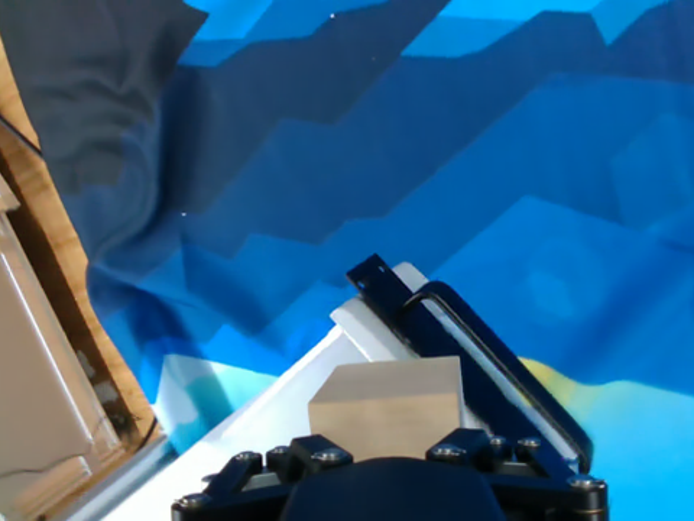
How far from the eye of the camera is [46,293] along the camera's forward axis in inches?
84.72

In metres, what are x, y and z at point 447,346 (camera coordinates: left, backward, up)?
(-0.056, -0.363, -0.048)

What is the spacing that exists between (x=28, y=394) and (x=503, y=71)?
6.152ft

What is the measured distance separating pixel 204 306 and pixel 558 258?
33.8cm

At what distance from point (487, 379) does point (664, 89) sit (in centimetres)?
21.6

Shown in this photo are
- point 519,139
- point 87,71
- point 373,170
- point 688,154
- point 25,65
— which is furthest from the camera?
point 25,65

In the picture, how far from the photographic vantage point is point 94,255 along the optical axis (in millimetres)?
651

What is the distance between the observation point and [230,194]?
600 millimetres

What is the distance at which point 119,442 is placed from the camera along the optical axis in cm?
212.0

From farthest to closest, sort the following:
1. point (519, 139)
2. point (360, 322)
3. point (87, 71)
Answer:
1. point (87, 71)
2. point (519, 139)
3. point (360, 322)

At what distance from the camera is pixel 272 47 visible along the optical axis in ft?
1.744

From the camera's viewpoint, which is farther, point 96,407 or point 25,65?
point 96,407

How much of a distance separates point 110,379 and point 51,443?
0.964 ft

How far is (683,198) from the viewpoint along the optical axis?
1.365 ft

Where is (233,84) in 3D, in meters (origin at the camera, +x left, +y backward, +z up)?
(0.095, -0.560, 0.147)

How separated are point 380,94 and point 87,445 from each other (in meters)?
1.871

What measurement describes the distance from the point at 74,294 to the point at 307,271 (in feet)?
5.726

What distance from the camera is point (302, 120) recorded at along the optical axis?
54.0 cm

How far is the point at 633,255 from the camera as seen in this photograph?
1.452 feet

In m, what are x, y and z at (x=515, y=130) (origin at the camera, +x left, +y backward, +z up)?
(-0.119, -0.457, 0.092)

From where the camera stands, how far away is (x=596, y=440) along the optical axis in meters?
0.500

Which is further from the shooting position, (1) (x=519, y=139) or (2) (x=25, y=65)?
(2) (x=25, y=65)

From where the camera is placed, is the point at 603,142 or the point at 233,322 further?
the point at 233,322
